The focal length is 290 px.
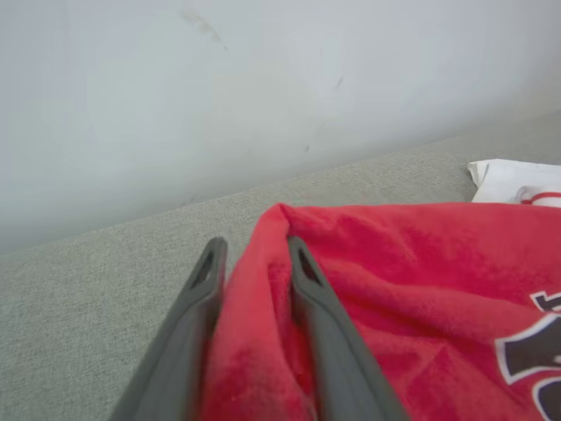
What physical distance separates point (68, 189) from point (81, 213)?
0.132ft

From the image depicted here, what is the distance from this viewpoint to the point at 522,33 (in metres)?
0.37

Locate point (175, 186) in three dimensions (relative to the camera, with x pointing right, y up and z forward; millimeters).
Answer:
(-133, 30, 350)

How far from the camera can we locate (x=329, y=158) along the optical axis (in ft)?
1.33

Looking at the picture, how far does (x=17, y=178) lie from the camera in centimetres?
27.1

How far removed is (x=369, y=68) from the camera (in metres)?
0.32

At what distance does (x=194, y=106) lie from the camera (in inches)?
11.11

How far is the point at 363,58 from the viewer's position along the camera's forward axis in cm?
31.0

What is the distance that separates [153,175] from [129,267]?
0.17 meters

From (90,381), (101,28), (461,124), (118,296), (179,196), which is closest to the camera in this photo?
(90,381)

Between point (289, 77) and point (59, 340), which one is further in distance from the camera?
point (289, 77)

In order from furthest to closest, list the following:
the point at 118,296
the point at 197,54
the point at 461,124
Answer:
the point at 461,124 → the point at 197,54 → the point at 118,296

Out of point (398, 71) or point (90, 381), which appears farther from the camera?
point (398, 71)

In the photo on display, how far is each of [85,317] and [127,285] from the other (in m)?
0.03

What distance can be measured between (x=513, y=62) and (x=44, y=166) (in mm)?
579

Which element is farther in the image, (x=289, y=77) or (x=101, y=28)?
(x=289, y=77)

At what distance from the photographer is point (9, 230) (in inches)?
12.36

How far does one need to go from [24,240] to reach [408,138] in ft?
1.77

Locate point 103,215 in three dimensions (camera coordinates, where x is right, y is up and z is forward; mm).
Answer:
(-226, -7, 344)

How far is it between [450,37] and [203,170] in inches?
12.53

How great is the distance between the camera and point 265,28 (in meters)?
0.25

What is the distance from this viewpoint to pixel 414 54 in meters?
0.33

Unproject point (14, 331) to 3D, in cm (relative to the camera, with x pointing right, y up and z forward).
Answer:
(-15.2, -7.0, 14.6)
